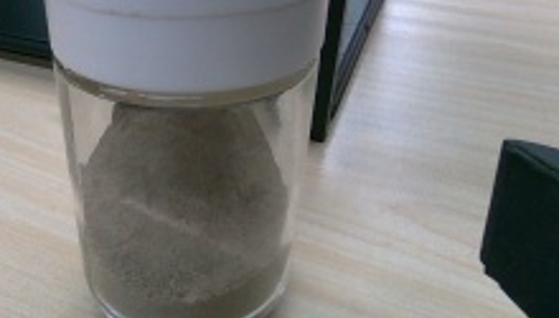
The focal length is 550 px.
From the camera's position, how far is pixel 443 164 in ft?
0.750

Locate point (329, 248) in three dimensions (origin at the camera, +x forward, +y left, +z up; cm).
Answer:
(18.4, -1.5, -2.8)

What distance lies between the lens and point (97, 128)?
10.4 cm

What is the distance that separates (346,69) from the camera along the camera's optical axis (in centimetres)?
27.0

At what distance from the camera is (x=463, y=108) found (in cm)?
26.6

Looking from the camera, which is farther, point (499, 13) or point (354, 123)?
point (499, 13)

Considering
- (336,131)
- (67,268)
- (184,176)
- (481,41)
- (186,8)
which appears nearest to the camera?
(186,8)

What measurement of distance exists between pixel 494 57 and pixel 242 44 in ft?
0.819

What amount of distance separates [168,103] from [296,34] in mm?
26

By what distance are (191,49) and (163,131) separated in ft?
0.058

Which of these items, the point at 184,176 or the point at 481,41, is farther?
the point at 481,41

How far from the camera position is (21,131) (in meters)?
0.218

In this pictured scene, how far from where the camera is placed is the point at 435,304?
0.171 metres

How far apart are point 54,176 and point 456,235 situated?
14.1 centimetres

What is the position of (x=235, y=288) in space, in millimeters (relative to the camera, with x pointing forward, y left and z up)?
(132, 11, -30)

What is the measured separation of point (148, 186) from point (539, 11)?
338mm

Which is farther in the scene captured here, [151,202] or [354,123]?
[354,123]

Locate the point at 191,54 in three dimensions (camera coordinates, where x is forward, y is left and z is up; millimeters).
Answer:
(92, 15, 18)

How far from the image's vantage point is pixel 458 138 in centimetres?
24.5

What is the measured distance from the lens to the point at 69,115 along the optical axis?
4.26 inches

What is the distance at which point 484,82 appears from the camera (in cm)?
28.8

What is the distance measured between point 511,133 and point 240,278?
6.49 inches

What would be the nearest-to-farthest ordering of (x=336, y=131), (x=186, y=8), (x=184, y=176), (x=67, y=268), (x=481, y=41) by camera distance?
(x=186, y=8)
(x=184, y=176)
(x=67, y=268)
(x=336, y=131)
(x=481, y=41)
